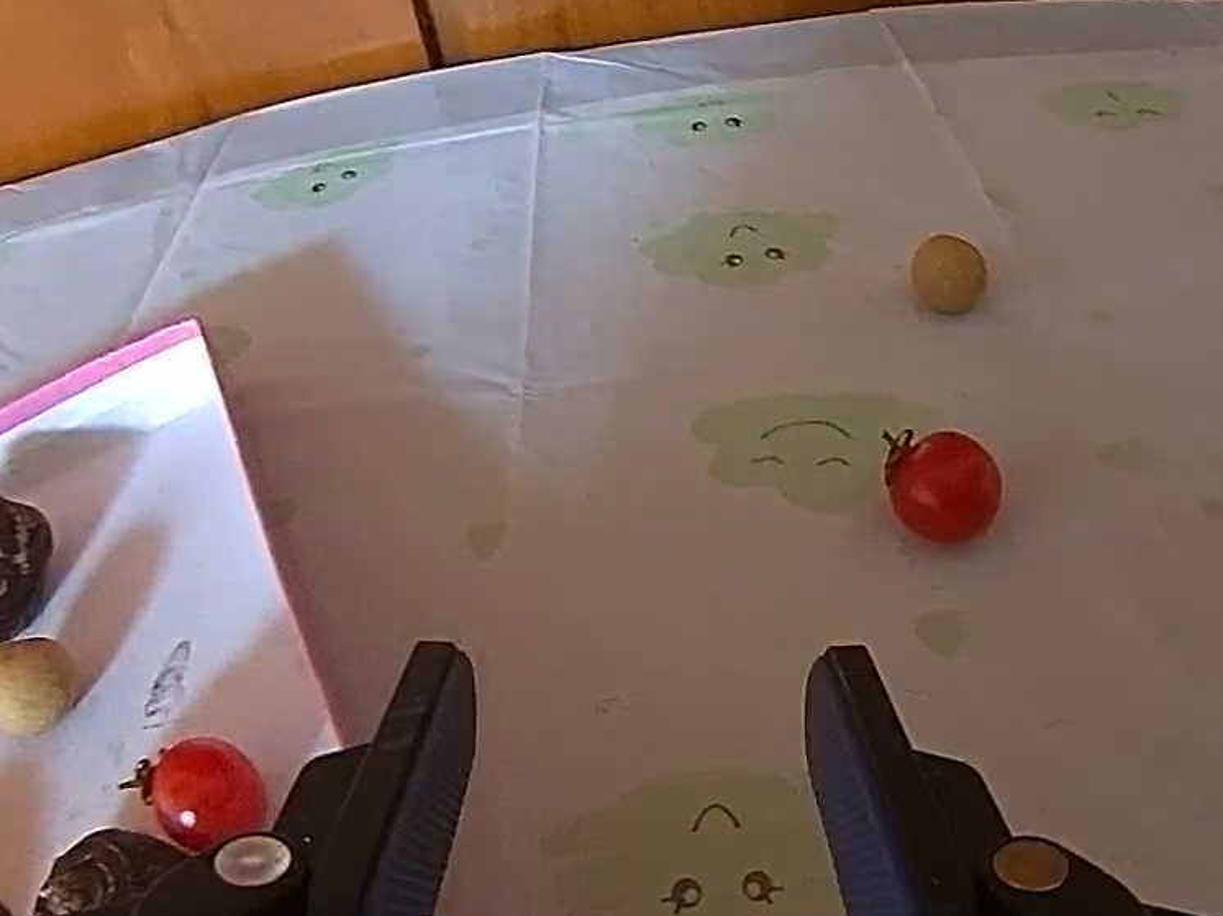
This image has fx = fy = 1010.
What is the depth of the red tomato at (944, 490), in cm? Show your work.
Real span ≈ 2.8 cm
Endpoints: (940, 432), (948, 543)
Span in pixels = √((948 − 940)² + (543 − 432)²) = 111 px
Depth = focal length × real span / span in pixels = 1010 × 2.8 / 111 = 25.5 cm
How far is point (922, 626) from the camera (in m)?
0.230
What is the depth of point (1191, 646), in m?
0.211
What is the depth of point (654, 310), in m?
0.330
